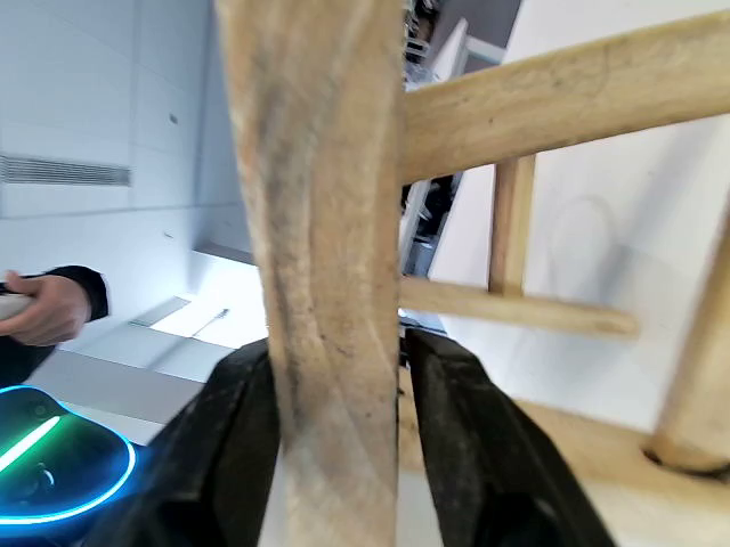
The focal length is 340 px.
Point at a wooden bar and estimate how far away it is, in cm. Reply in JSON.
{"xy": [637, 80], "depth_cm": 8.6}
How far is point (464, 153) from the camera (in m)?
0.10
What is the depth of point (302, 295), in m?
0.07
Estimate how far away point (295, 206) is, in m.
0.07
